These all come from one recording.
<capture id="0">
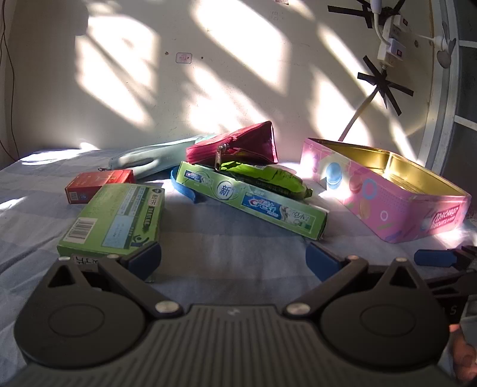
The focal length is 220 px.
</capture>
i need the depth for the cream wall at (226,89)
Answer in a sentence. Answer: Seen from the camera, the cream wall at (226,89) lies at a depth of 43.7 cm.
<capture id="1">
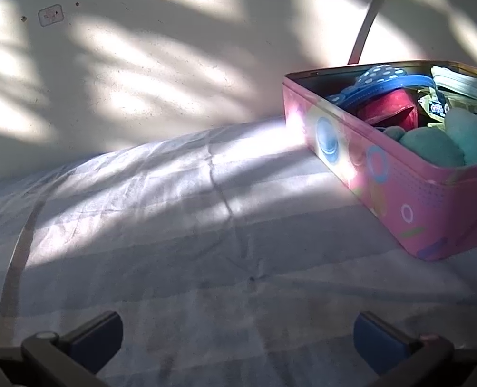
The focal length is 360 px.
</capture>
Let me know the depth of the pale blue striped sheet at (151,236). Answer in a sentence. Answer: The scene depth at the pale blue striped sheet at (151,236) is 28.9 cm.
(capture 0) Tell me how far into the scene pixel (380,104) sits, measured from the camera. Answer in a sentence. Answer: The camera is separated from pixel (380,104) by 46.7 cm.
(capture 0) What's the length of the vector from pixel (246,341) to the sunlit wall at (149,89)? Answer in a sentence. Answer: The distance from pixel (246,341) to the sunlit wall at (149,89) is 48.8 cm.
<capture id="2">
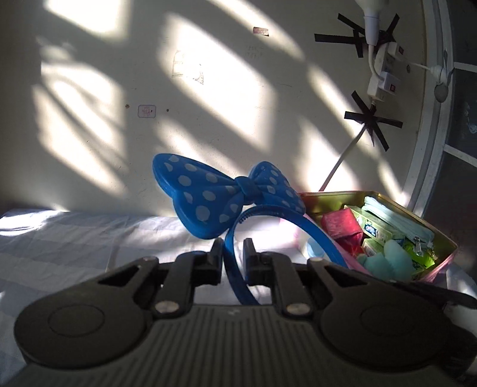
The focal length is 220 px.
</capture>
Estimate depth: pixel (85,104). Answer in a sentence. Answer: Pixel (85,104) is at a depth of 32.3 cm.
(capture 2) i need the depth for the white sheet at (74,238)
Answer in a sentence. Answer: The white sheet at (74,238) appears at a camera distance of 32.6 cm.
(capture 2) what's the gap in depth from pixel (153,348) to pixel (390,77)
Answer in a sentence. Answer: Relative to the camera, pixel (390,77) is deeper than pixel (153,348) by 29.8 cm.
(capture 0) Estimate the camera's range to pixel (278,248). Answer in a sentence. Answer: The distance between the lens and pixel (278,248) is 21.0 cm.
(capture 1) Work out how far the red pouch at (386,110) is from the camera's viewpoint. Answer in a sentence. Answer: In camera coordinates, the red pouch at (386,110) has a depth of 36.1 cm.
